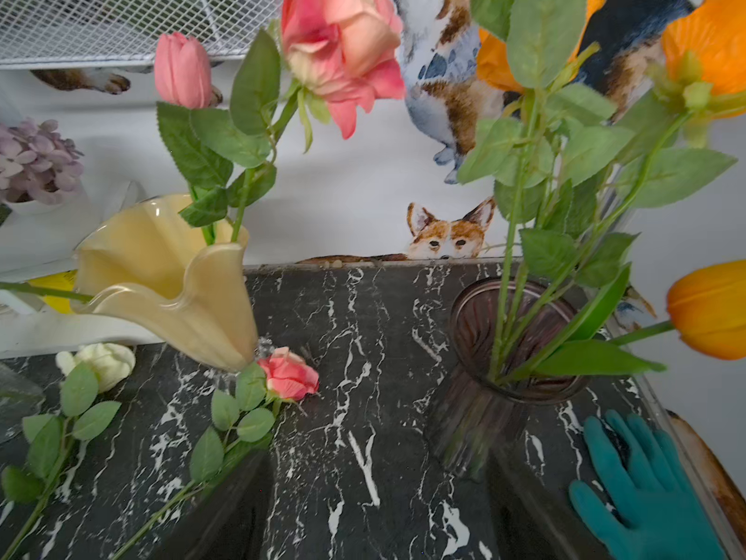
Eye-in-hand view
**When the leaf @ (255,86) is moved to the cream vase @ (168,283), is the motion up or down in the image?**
down

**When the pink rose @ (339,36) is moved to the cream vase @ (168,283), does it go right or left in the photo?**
left

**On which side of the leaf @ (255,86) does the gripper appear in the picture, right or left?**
right

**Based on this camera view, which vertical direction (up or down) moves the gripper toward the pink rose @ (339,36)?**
up

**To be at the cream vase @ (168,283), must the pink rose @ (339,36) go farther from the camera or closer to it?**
farther

